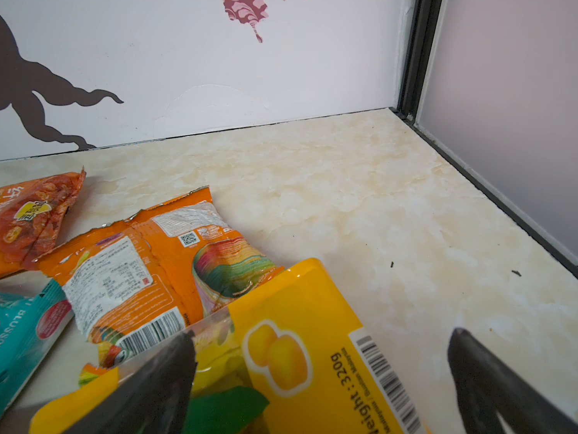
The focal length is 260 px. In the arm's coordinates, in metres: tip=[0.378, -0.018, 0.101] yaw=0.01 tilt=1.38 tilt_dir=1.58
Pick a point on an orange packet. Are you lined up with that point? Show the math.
Orange packet: at (159, 268)
Spot straight below the gripper: (319, 374)
Offset right in the picture ≈ -0.104 m
Offset up in the picture ≈ 0.065 m
Picture right, in the arm's axes = (cos(yaw), sin(yaw)) = (cos(0.01), sin(0.01)) = (1.000, 0.010)
Picture up, in the arm's axes = (-sin(yaw), cos(yaw)) = (-0.010, 1.000)
Move = offset right × picture right + offset up × picture up = -0.104 × (1.000, 0.010) + 0.065 × (-0.010, 1.000) = (-0.105, 0.064) m
Goal = tip + move = (0.378, -0.018) + (-0.105, 0.064) = (0.273, 0.046) m
Distance to move = √((-0.105)² + 0.064²) = 0.123 m
Lined up (within 0.02 m)? 0.123 ≥ 0.02, so no
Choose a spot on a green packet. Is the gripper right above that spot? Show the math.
Green packet: at (12, 326)
Spot straight below the gripper: (319, 374)
Offset right in the picture ≈ -0.196 m
Offset up in the picture ≈ 0.042 m
Picture right, in the arm's axes = (cos(yaw), sin(yaw)) = (cos(0.01), sin(0.01)) = (1.000, 0.010)
Picture up, in the arm's axes = (-sin(yaw), cos(yaw)) = (-0.010, 1.000)
Move = offset right × picture right + offset up × picture up = -0.196 × (1.000, 0.010) + 0.042 × (-0.010, 1.000) = (-0.196, 0.040) m
Goal = tip + move = (0.378, -0.018) + (-0.196, 0.040) = (0.182, 0.022) m
Distance to move = √((-0.196)² + 0.040²) = 0.200 m
Lined up (within 0.02 m)? 0.200 ≥ 0.02, so no
